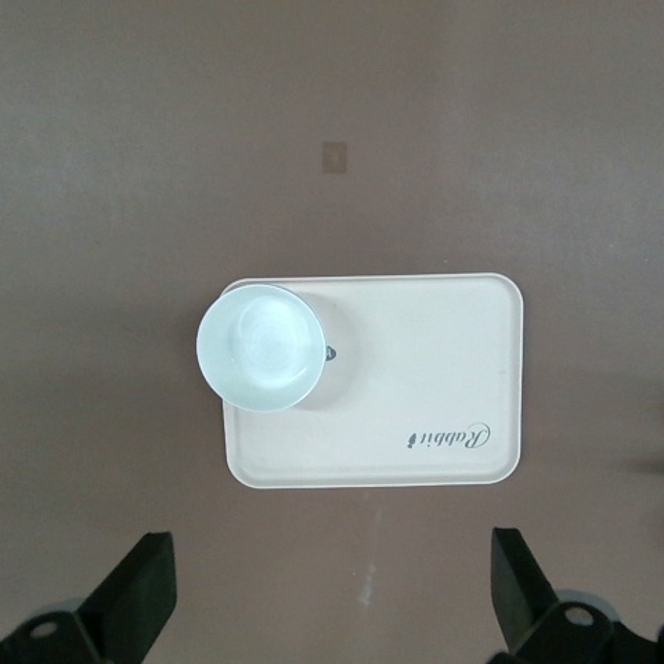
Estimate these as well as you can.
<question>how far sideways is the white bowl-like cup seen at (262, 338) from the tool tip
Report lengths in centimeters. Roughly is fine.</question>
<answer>Just about 10 cm left.</answer>
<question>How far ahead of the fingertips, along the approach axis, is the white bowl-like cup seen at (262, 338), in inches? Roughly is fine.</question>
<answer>15 in along the approach axis.</answer>
